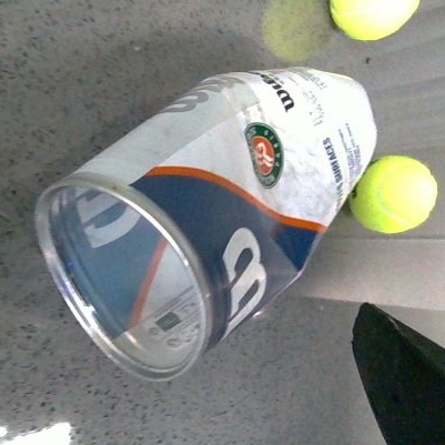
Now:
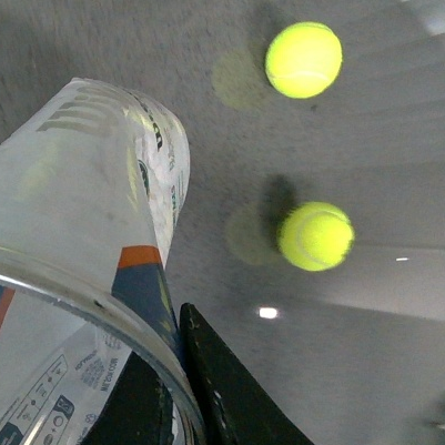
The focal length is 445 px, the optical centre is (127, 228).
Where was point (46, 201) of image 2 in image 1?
moved
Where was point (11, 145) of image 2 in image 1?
moved
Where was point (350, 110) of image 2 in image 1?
[390, 69]
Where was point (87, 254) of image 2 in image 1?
moved
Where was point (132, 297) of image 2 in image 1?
on the gripper
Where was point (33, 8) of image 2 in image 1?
out of view
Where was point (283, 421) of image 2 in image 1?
on the gripper
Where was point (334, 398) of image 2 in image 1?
hidden
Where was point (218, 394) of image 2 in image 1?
on the gripper
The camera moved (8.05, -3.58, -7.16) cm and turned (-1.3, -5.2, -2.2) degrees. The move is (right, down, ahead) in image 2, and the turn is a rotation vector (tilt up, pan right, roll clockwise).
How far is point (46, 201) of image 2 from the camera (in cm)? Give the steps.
Same point in image 1: it moved, so can't triangulate
Depth by eye: about 8.4 cm
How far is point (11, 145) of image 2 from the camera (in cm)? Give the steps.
Same point in image 1: it moved, so can't triangulate
Depth by eye: about 10.9 cm
